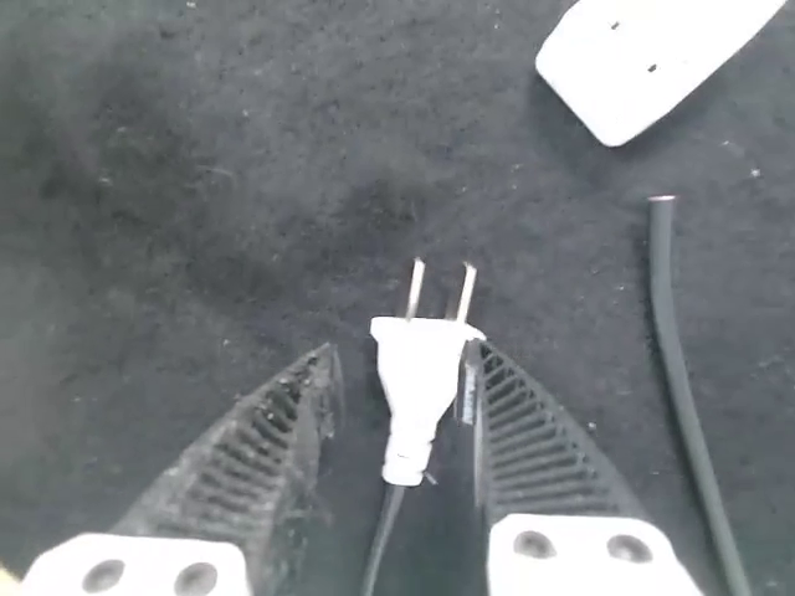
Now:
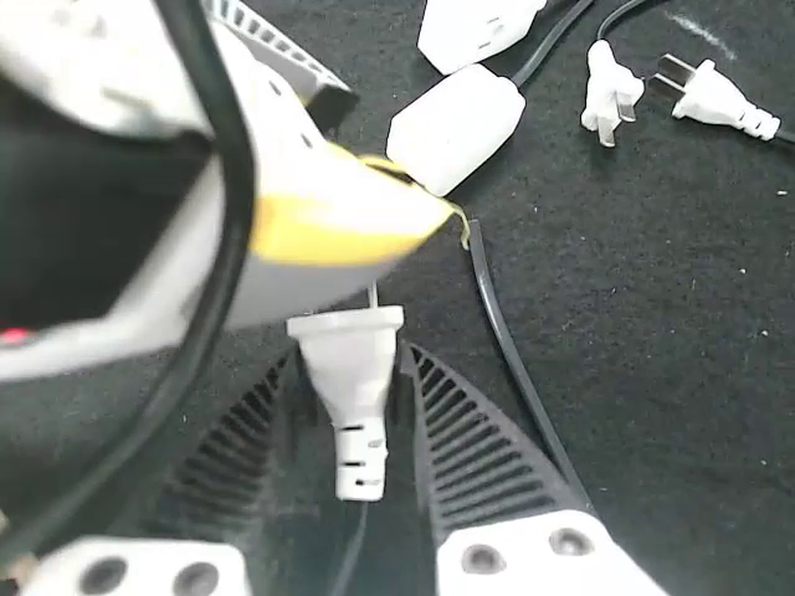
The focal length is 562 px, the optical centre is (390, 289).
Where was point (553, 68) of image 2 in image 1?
out of view
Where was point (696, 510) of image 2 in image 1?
out of view
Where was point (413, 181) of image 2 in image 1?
[570, 115]
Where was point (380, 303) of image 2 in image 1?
[501, 310]
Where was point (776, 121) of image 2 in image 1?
out of view
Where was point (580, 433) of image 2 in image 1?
[753, 514]
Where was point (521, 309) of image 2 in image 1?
[704, 334]
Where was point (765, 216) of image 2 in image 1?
out of view
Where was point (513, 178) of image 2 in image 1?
[729, 115]
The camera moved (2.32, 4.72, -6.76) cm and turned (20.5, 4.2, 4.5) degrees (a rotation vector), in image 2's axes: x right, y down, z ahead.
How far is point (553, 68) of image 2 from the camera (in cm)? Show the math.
Match in image 1: out of view, so can't triangulate
Depth ≈ 24.0 cm
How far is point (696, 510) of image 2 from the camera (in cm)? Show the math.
Match in image 1: out of view, so can't triangulate
Depth ≈ 17.8 cm
